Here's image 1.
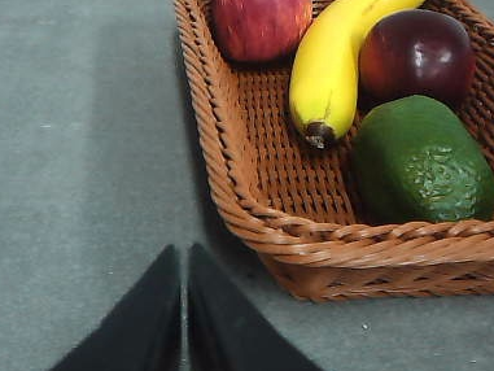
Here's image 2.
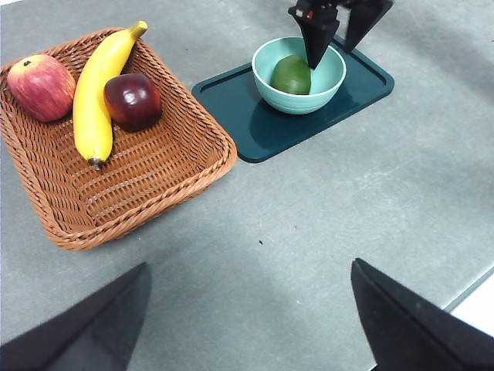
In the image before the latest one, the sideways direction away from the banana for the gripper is left.
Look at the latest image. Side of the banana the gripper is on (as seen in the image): right
